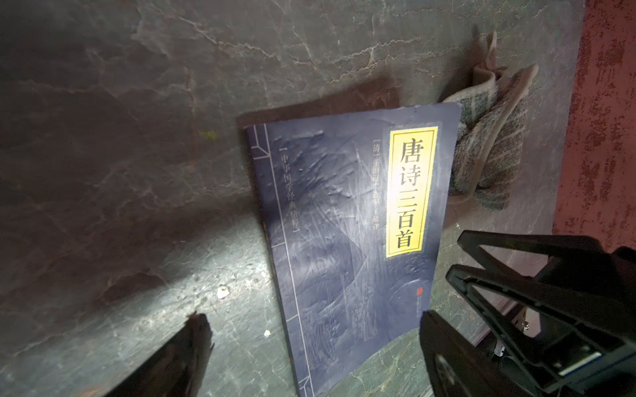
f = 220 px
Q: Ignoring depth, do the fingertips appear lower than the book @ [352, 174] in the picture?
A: Yes.
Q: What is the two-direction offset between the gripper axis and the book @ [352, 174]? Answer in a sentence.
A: 2.4 centimeters right and 3.4 centimeters up should do it.
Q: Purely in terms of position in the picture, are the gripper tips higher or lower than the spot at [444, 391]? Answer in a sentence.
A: In the picture, the gripper tips appear higher than the spot at [444, 391].
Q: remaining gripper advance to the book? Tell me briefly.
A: Approx. 7.5 centimeters.
